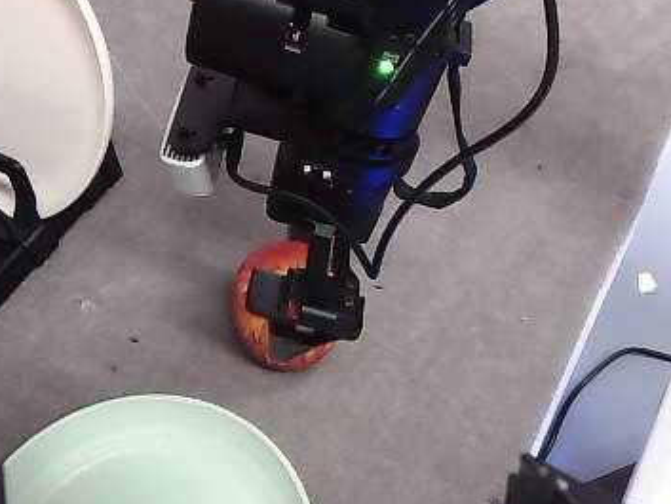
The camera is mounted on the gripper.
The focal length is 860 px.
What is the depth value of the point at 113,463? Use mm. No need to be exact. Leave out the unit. 500
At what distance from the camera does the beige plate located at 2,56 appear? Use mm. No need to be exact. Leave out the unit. 590
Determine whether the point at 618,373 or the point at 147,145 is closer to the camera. point at 147,145
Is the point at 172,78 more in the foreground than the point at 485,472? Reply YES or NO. NO
